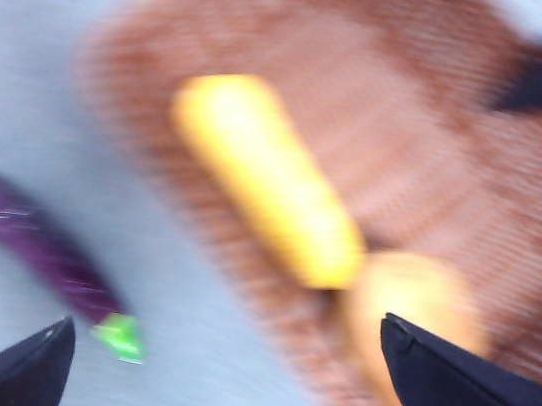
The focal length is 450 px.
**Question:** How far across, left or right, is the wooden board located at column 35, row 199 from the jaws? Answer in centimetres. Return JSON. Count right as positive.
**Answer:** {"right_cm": null}

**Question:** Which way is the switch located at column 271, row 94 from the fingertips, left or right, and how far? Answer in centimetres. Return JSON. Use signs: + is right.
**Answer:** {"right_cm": null}

**Question:** Give a pixel on the eggplant, and its distance along the optical axis in centimetres. Return JSON.
**Answer:** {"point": [37, 249], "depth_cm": 30.5}

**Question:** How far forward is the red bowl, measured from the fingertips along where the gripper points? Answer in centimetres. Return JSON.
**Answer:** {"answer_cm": null}

